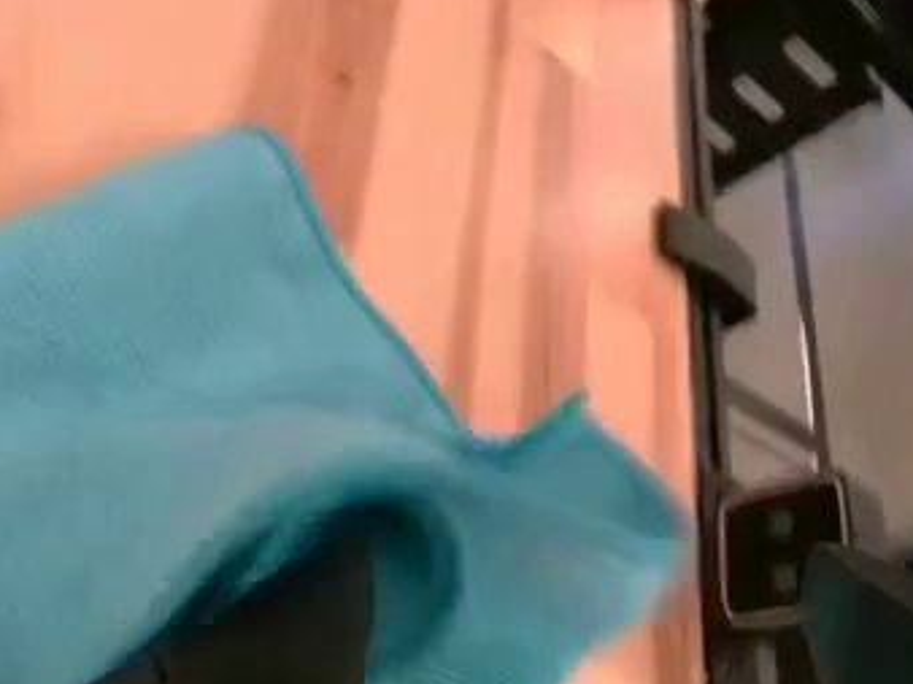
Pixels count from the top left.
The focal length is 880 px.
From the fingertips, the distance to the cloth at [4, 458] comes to 11.3 cm.
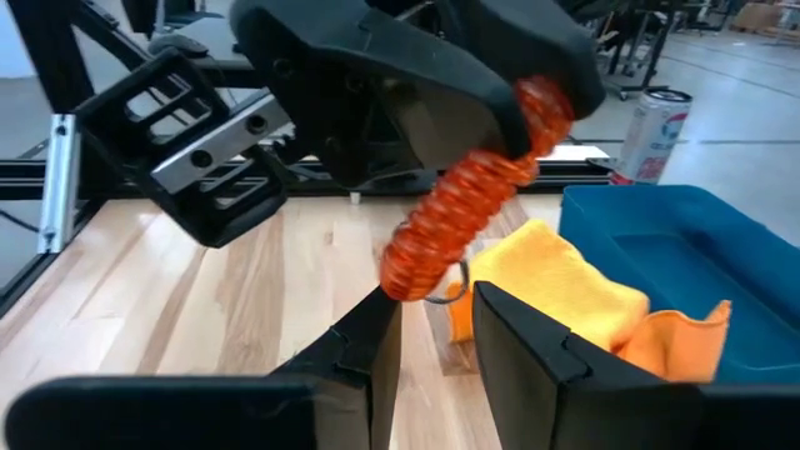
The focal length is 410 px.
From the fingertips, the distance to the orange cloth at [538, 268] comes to 26.1 cm.
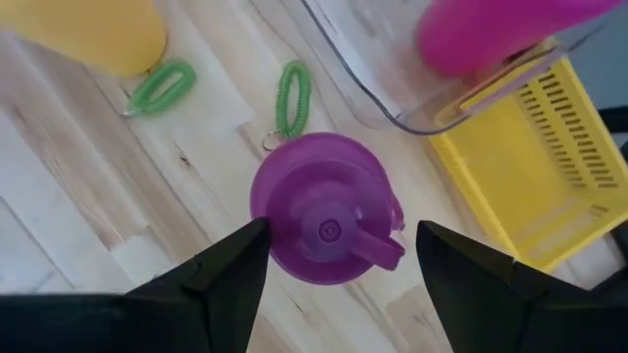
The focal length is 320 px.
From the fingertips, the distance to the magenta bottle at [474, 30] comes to 18.4 cm.
